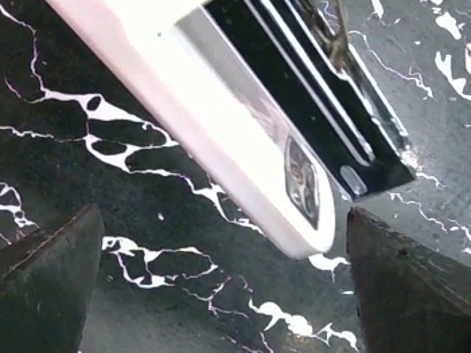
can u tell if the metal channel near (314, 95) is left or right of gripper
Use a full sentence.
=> The lateral correction needed for the metal channel near (314, 95) is to the right.
